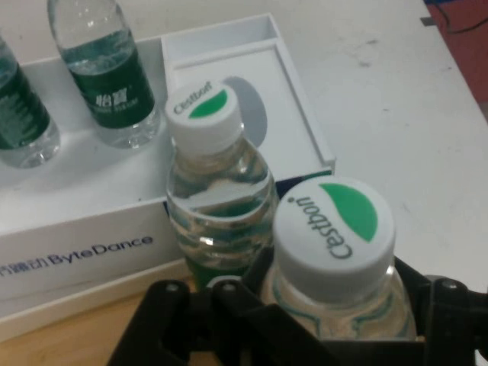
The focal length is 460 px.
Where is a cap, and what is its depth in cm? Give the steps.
Pixel: (334, 225)
Endpoints: (334, 177), (334, 302)
Size in pixels = 302 - 177 = 125 px
Real size ≈ 4.0 cm
Depth = focal length × real size / size in pixels = 460 × 4.0 / 125 = 14.7 cm
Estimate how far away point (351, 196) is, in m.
0.144
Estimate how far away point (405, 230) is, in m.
0.365
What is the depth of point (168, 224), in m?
0.333
